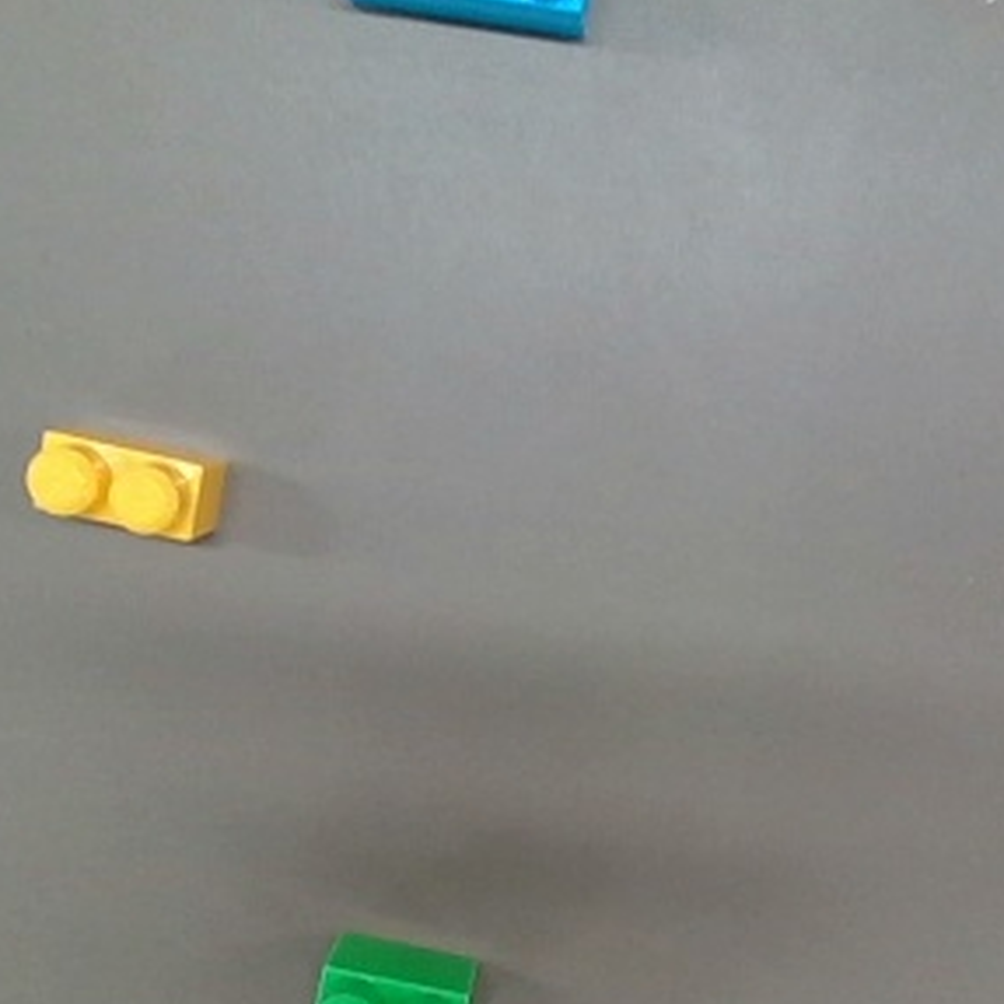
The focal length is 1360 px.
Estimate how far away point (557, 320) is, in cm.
56.1
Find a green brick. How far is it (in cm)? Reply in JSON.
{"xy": [390, 991], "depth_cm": 57.1}
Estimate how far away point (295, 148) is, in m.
0.545
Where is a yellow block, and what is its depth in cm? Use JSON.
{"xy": [148, 491], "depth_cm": 51.9}
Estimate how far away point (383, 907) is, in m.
0.604
